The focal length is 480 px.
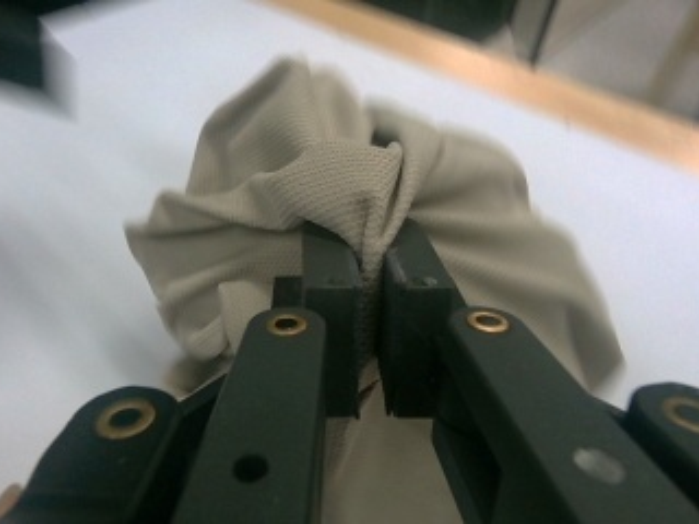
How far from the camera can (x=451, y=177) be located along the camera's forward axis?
127mm

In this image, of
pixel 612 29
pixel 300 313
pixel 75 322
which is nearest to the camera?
pixel 300 313

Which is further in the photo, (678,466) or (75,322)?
(75,322)

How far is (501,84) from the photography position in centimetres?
40.9

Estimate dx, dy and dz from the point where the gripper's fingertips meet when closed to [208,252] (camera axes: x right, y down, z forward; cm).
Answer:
(-4.1, -1.1, 1.7)

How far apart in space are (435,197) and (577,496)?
3.52 inches

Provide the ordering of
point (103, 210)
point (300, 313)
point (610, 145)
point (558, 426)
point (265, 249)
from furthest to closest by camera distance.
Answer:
point (610, 145), point (103, 210), point (265, 249), point (300, 313), point (558, 426)

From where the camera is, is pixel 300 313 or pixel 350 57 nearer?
pixel 300 313

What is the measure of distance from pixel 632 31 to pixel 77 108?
2.460 metres

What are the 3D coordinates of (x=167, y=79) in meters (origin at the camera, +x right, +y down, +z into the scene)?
(-0.140, -0.139, 0.353)

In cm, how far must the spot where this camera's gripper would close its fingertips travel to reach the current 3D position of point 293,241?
2.2

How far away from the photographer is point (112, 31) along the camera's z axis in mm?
405

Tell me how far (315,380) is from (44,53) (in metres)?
0.158

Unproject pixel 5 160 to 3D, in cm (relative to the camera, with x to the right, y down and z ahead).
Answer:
(-21.5, -6.3, 28.1)

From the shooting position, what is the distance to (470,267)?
0.414ft

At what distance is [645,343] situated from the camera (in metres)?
0.217

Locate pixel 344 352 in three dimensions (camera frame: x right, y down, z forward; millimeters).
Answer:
(-1, 16, 85)

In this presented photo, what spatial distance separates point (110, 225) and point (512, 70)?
35.8 centimetres

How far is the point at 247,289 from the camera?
124 millimetres

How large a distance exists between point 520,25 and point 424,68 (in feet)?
5.706

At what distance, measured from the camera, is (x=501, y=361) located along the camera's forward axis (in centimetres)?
6.8

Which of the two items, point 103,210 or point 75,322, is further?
point 103,210

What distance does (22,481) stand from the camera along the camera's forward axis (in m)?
0.163

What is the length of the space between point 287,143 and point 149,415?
83mm

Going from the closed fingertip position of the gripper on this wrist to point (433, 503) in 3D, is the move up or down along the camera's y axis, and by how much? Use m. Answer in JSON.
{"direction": "down", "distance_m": 0.075}

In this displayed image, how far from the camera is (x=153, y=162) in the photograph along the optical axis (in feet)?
0.941

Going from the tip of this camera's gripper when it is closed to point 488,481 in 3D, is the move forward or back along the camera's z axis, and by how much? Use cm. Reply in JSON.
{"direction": "back", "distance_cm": 4.4}
